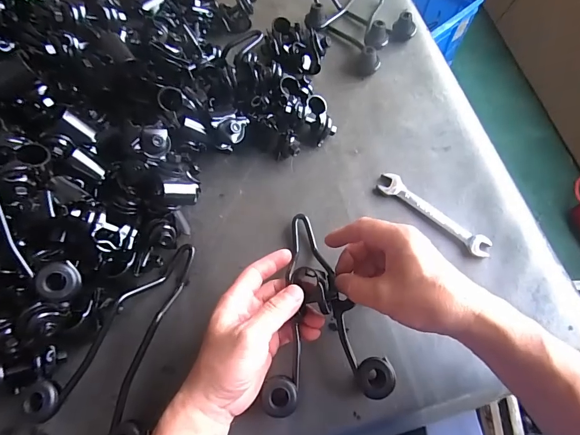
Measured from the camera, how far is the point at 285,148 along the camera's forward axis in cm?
43.5

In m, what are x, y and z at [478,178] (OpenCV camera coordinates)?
(0.234, -0.048, 0.429)

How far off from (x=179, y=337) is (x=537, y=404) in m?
0.32

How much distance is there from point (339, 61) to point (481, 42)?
4.322ft

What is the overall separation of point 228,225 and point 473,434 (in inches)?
15.24

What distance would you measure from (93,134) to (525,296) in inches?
19.08

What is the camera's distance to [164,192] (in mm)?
354

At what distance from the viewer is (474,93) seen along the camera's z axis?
1.43 m

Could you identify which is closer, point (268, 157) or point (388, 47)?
point (268, 157)

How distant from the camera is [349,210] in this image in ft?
1.37

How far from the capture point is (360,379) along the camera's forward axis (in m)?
0.32

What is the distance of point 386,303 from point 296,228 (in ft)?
0.50

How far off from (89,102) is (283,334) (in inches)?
12.58

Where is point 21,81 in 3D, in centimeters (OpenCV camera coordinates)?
(-24.8, -12.7, 35.3)

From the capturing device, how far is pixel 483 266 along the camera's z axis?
0.39 metres

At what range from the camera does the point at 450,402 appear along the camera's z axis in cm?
33.5

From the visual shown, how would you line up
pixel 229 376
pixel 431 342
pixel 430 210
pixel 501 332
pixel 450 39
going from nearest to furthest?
1. pixel 501 332
2. pixel 229 376
3. pixel 431 342
4. pixel 430 210
5. pixel 450 39

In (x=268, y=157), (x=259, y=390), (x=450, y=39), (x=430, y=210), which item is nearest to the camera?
(x=259, y=390)

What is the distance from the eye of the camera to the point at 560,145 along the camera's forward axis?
50.08 inches

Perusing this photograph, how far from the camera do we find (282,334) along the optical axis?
34.9 cm

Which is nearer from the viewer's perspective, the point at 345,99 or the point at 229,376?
the point at 229,376

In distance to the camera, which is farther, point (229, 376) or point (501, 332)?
point (229, 376)

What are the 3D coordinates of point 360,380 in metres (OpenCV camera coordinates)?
(0.065, 0.149, 0.323)
